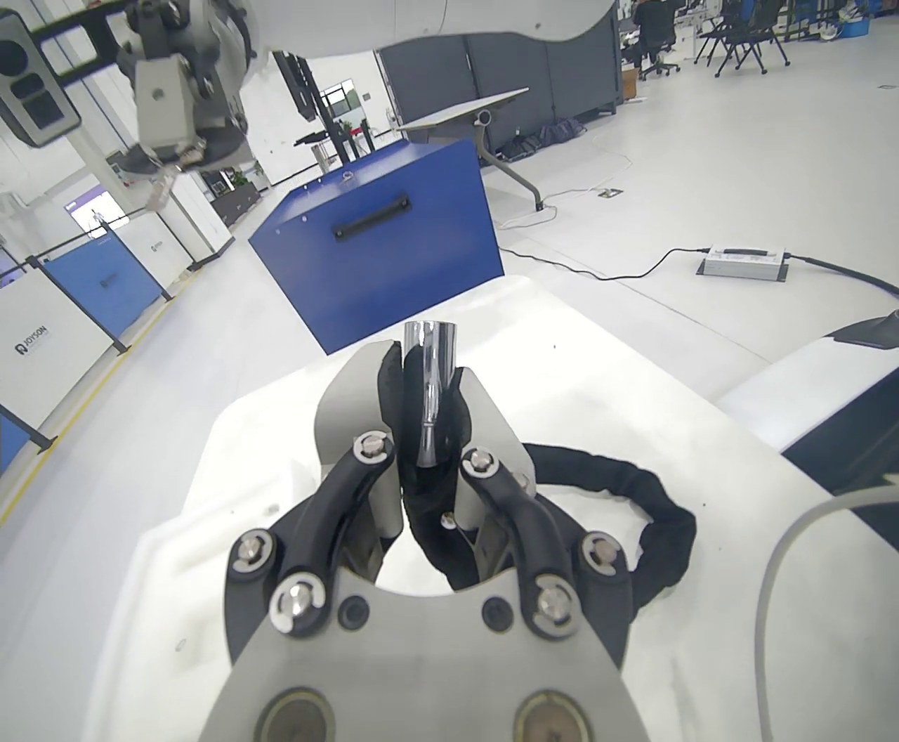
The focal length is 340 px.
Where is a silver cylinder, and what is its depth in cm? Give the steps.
Pixel: (429, 343)
Opposite edges: (425, 467), (430, 321)
Size in the image = sqrt((430 - 425)^2 + (467 - 321)^2) = 146 px
Actual size: about 5.0 cm
Distance = focal length * actual size / size in the image = 340 * 5.0 / 146 = 11.6 cm
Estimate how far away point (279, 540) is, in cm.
7.5
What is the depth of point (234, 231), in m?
6.33
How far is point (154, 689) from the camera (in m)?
0.24
